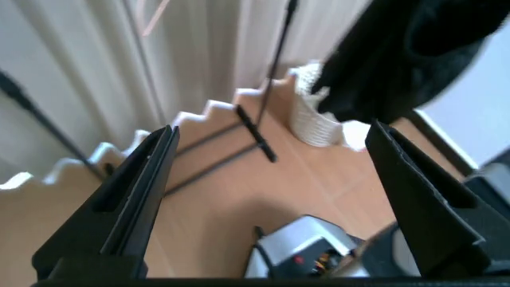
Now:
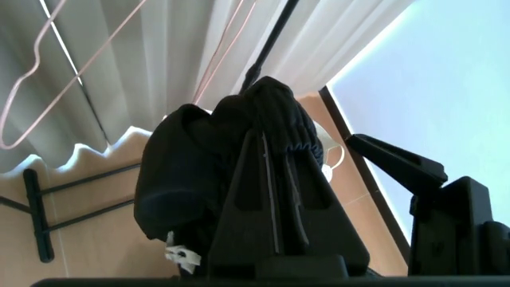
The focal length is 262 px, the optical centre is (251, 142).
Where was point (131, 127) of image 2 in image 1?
[180, 112]
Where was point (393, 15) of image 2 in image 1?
out of view
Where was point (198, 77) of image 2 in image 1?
[236, 42]
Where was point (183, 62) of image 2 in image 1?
[222, 28]
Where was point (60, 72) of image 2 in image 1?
[127, 48]
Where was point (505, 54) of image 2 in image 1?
out of view
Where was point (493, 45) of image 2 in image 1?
out of view
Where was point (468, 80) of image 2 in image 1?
out of view
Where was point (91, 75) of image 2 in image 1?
[149, 50]
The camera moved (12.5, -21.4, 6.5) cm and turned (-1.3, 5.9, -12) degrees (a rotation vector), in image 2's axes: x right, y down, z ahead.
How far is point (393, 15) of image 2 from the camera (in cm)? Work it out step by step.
Same point in image 1: out of view, so can't triangulate
Depth by eye ≈ 123.3 cm
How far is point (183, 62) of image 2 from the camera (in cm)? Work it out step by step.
Same point in image 1: (222, 28)
Lens distortion: small
Without the rotation = (222, 28) rotated by (1.3, -5.9, 12) degrees = (220, 13)
Disparity in y = 13 - 62 = -49 px
Pixels from centre = 13 - 142 = -129 px
Depth = (focal length × move down - pixels from centre × move ahead) / disparity = (262 × (-21.4) - (-129) × 6.5) / (-49) = (-5606.8 - (-838.5)) / (-49) = -4768.3 / (-49) = 97.3 cm
